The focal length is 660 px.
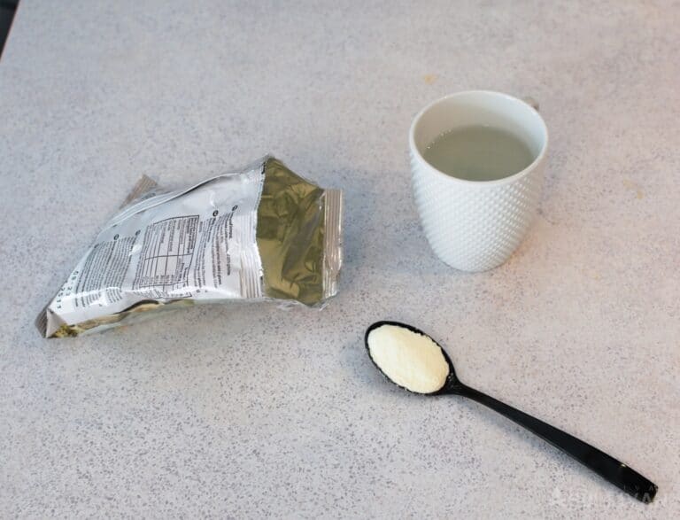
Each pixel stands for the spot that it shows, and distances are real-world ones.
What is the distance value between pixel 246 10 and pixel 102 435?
58 cm

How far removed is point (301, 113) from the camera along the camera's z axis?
0.75 m

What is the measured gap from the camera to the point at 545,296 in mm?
582

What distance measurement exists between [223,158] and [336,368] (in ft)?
0.94

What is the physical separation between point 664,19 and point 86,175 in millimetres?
691

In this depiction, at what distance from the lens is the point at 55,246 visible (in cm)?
67

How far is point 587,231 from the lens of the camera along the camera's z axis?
0.62 meters

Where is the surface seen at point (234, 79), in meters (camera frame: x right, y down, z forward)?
(-0.13, -0.22, 0.80)

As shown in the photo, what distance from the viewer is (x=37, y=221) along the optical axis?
690mm

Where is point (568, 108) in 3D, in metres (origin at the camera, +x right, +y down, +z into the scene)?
(0.25, -0.16, 0.72)

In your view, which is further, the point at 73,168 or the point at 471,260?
the point at 73,168

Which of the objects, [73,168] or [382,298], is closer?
[382,298]

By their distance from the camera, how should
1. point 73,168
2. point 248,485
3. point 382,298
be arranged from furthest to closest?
point 73,168 → point 382,298 → point 248,485

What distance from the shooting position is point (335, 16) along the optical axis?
2.78 ft

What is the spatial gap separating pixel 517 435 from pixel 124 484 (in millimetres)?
307

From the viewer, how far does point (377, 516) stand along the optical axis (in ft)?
1.59

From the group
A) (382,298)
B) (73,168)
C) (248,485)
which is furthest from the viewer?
(73,168)

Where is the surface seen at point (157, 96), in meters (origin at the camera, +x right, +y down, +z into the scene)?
(-0.22, -0.20, 0.80)

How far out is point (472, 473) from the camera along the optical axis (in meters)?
0.50

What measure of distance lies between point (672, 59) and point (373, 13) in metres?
0.36

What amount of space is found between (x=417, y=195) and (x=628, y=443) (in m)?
0.25

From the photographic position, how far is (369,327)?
570mm

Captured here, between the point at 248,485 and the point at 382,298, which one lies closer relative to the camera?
the point at 248,485
